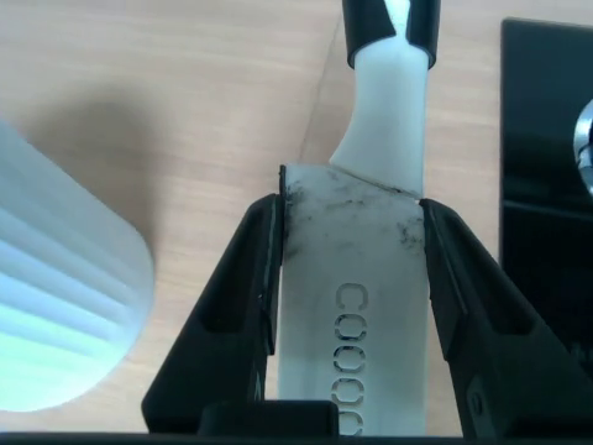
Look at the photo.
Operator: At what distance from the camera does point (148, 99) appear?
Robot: About 42.4 centimetres from the camera.
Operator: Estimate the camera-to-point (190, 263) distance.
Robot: The camera is 36.8 centimetres from point (190, 263).
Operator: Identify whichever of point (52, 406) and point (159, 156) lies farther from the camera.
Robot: That would be point (159, 156).
